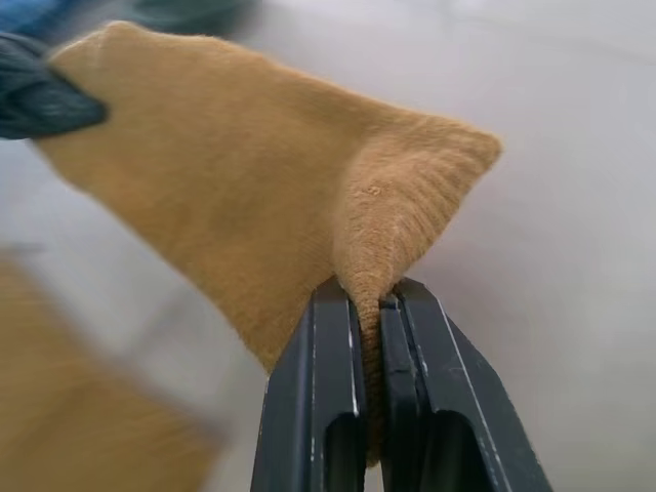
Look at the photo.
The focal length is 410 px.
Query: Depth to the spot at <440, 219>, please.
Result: Maybe 9.6 centimeters.
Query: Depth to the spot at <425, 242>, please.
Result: Maybe 9.3 centimeters.
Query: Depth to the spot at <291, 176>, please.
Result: Maybe 11.8 centimeters.
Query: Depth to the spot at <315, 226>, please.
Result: Maybe 11.0 centimeters.
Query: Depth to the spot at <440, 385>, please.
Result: Maybe 5.8 centimeters.
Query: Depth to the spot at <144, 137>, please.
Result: Maybe 13.6 centimeters.
